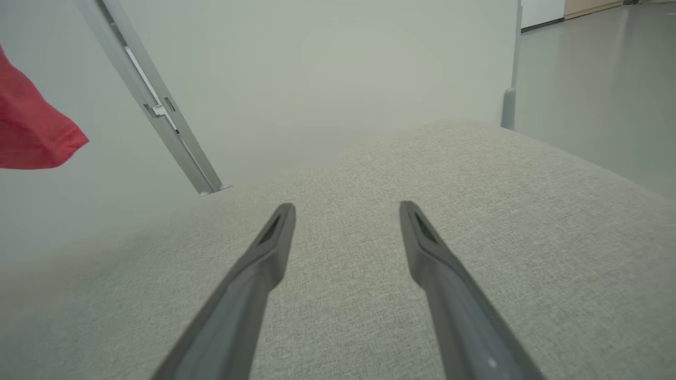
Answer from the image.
- I'm wondering how far the spot at 304,170 is from the metal post seen at 153,105. In centimetres, please.
- 47.7 cm.
- Say which is nearer to the lens: the spot at 316,362 or the metal post seen at 153,105.
- The spot at 316,362.
- How much distance separates the camera from the spot at 182,172 in centimetres?
- 71.1 cm.
- Can you tell how far the spot at 107,97 is from the camera in centimetres?
- 58.6 cm.
- Next, the distance between the spot at 316,362 and the spot at 536,314. In centimetres, please.
- 14.5 cm.
- Estimate the camera's range to the spot at 102,51. In centimetres, please.
- 54.4 cm.
- Range to the spot at 623,89 in centimetres?
- 142.5 cm.
